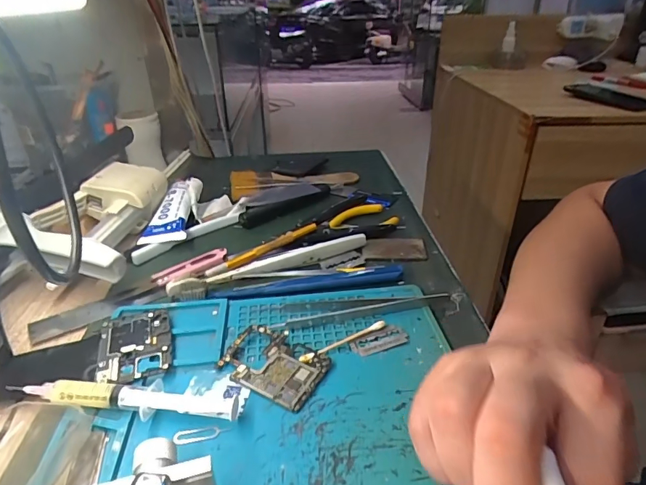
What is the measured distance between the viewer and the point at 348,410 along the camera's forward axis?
0.260 meters

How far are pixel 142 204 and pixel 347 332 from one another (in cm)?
25.6

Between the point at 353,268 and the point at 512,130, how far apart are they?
0.551 m

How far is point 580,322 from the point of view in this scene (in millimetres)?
254

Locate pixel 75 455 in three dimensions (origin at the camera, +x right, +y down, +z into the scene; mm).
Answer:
(-134, 115, 234)

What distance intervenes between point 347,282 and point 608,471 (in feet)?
0.766

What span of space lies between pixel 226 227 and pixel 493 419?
362mm

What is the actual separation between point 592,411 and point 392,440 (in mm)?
113

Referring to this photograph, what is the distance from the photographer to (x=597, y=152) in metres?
0.784

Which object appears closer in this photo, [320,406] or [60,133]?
[320,406]

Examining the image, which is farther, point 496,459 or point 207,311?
point 207,311

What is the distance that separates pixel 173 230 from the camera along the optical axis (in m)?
0.421

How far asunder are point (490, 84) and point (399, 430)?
1009mm

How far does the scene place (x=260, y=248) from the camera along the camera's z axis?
0.397 m

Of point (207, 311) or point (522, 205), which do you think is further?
point (522, 205)

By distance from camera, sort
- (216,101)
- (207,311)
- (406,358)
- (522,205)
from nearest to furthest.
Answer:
(406,358) → (207,311) → (522,205) → (216,101)

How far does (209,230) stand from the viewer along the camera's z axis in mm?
452

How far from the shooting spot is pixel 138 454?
0.702ft

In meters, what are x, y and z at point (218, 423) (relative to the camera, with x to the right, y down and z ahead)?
(-0.061, 0.106, 0.253)

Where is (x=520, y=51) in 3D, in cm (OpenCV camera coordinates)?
(50.2, -48.5, 109.6)

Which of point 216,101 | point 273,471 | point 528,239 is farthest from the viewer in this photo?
point 216,101

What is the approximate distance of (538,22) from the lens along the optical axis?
1129 mm

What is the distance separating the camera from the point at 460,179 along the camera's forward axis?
1137 millimetres
